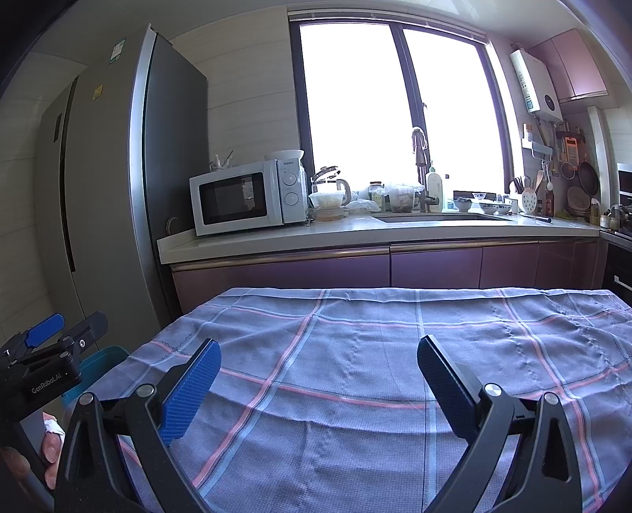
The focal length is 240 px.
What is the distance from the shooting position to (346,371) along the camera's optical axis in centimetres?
25.7

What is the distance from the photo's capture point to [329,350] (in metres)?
0.30

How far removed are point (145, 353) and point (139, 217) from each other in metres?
0.54

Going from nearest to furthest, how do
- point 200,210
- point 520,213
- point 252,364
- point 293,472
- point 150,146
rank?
point 293,472, point 252,364, point 150,146, point 200,210, point 520,213

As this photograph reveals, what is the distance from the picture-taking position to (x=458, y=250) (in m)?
0.68

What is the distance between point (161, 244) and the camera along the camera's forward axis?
70.9 centimetres

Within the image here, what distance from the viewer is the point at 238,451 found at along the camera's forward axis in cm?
15.7

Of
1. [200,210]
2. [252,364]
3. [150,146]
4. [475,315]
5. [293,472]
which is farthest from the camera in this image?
[200,210]

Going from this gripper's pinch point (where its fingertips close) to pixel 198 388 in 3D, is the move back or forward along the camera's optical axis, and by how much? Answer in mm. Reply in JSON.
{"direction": "back", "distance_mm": 50}

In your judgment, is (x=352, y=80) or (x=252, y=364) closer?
(x=252, y=364)

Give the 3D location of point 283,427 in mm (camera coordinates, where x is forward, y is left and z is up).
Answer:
(186, 32, -139)

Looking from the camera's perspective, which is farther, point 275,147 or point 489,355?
point 275,147

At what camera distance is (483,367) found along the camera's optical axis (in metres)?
0.22

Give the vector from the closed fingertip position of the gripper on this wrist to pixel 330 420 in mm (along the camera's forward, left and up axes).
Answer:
(63, -10, -97)

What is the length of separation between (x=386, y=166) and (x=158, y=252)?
1.21 metres

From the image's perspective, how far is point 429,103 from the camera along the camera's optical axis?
111.9 centimetres

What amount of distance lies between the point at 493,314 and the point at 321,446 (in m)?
0.32

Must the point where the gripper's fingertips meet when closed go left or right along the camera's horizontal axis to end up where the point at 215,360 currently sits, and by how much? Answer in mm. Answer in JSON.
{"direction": "left", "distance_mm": 48}

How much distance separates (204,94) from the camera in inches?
37.80

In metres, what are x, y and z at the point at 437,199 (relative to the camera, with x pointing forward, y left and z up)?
(1.082, -0.607, 0.374)

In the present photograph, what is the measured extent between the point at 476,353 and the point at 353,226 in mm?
583

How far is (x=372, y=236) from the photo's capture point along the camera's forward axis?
68.2 centimetres

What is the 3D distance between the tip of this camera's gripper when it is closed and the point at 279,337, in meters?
0.22

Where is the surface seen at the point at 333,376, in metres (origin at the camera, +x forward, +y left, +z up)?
(0.251, -0.018, -0.114)

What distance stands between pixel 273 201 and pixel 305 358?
67.0cm

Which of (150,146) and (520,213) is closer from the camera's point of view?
(150,146)

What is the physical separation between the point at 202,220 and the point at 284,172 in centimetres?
38.0
